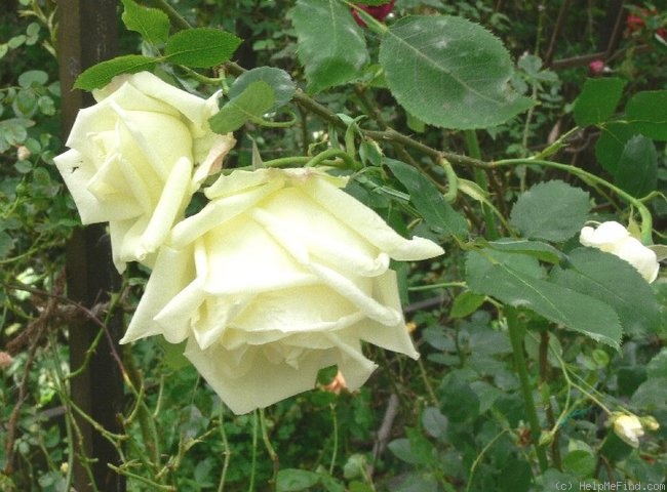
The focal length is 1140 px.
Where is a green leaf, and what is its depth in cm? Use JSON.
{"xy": [540, 294], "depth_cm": 36.8}
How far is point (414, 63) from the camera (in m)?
0.379
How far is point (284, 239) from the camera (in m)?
0.344
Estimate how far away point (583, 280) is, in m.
0.427
